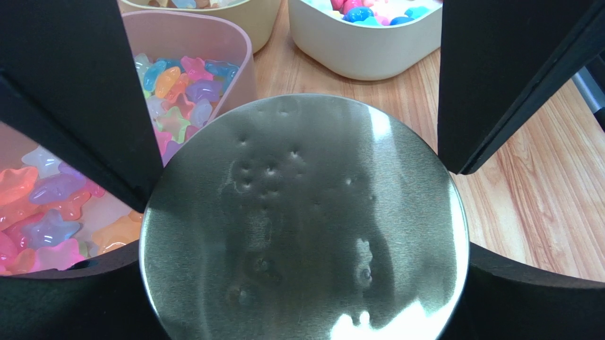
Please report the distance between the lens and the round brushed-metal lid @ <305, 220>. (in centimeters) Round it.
7 centimetres.
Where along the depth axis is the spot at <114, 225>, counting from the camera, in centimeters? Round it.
13 centimetres.
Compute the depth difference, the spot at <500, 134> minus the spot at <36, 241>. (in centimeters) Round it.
-6 centimetres.
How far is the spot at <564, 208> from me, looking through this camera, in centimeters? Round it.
16 centimetres.
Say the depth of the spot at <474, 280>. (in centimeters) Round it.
8 centimetres.
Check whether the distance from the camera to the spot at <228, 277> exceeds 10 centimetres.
No.
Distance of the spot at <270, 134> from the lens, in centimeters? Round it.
8 centimetres.
